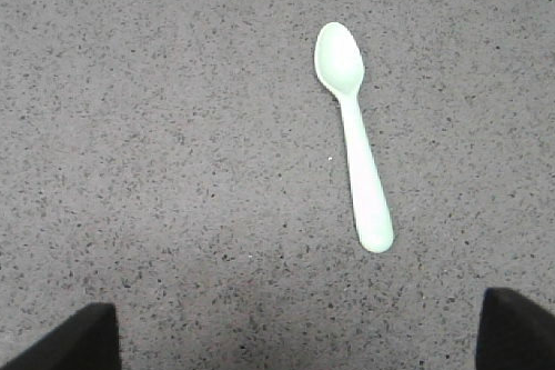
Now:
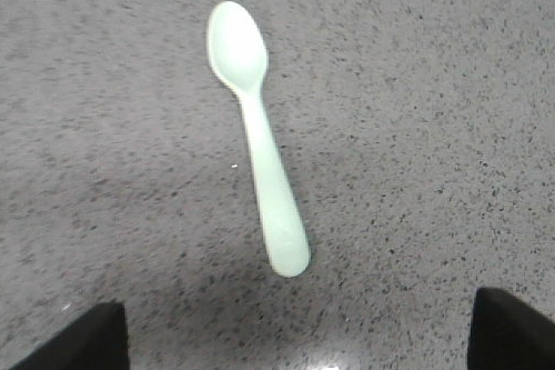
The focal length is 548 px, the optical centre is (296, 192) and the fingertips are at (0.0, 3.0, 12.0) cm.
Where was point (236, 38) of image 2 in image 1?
[339, 51]
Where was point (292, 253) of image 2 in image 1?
[379, 234]
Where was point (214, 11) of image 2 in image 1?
[321, 29]
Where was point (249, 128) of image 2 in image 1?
[346, 126]
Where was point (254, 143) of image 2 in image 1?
[350, 139]
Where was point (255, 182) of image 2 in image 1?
[349, 171]
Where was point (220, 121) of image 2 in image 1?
[321, 120]
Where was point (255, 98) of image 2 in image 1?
[353, 101]
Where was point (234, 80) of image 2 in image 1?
[336, 86]
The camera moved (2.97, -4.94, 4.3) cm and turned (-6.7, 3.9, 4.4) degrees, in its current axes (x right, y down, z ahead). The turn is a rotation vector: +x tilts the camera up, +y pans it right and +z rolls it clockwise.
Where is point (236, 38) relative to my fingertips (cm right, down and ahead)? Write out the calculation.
In image 1: (339, 51)
Lens distortion: small
With the camera's turn undone = (339, 51) rotated by (6.7, -3.9, -4.4) degrees = (289, -21)
Parallax in y = -21 - 38 = -59 px
Pixels from centre = -21 - 192 = -213 px
Depth = (focal length * move down - pixels from centre * move ahead) / parallax = (548 * (-4.94) - (-213) * 4.3) / (-59) = (-2707.12 - (-915.9)) / (-59) = -1791.22 / (-59) = 30.4 cm
Right of the camera = (x - centre x) * depth / focal length = (236 - 296) * 30.4 / 548 = -3.3 cm
Down from the camera = (y - centre y) * depth / focal length = (38 - 192) * 30.4 / 548 = -8.5 cm
From the fingertips = (right, down, depth) - fingertips = (-3.3, -8.5, 30.4) - (0.0, 3.0, 12.0) = (-3.3, -11.5, 18.4) cm
Between the fingers? no
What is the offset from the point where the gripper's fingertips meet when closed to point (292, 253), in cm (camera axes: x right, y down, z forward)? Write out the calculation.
In image 1: (379, 234)
Lens distortion: small
With the camera's turn undone = (379, 234) rotated by (6.7, -3.9, -4.4) degrees = (342, 165)
Parallax in y = 165 - 253 = -88 px
Pixels from centre = 165 - 192 = -27 px
Depth = (focal length * move down - pixels from centre * move ahead) / parallax = (548 * (-4.94) - (-27) * 4.3) / (-88) = (-2707.12 - (-116.1)) / (-88) = -2591.02 / (-88) = 29.4 cm
Right of the camera = (x - centre x) * depth / focal length = (292 - 296) * 29.4 / 548 = -0.2 cm
Down from the camera = (y - centre y) * depth / focal length = (253 - 192) * 29.4 / 548 = 3.3 cm
From the fingertips = (right, down, depth) - fingertips = (-0.2, 3.3, 29.4) - (0.0, 3.0, 12.0) = (-0.2, 0.3, 17.4) cm
Between the fingers? no
